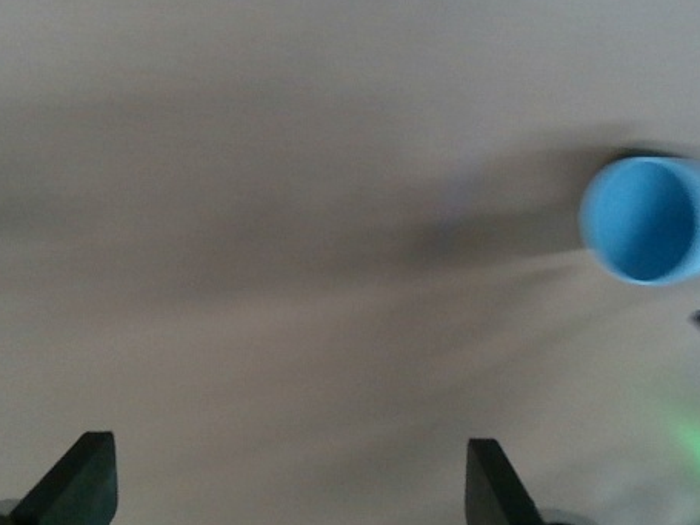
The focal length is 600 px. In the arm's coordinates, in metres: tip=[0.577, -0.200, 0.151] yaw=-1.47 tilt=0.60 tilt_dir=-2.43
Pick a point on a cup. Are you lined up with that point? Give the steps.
Cup: at (679, 220)
Spot straight below the gripper: (188, 216)
Error right in the picture ≈ 0.305 m
Error up in the picture ≈ -0.056 m
Picture right, in the arm's axes = (cos(yaw), sin(yaw)) = (cos(-1.47), sin(-1.47)) = (0.101, -0.995)
Picture up, in the arm's axes = (-sin(yaw), cos(yaw)) = (0.995, 0.101)
Move = error right × picture right + error up × picture up = 0.305 × (0.101, -0.995) + (-0.056) × (0.995, 0.101) = (-0.025, -0.309) m
New position = tip + move = (0.577, -0.200) + (-0.025, -0.309) = (0.552, -0.509) m
Distance to move = √((-0.025)² + (-0.309)²) = 0.310 m
Lined up (within 0.02 m)? 0.310 ≥ 0.02, so no
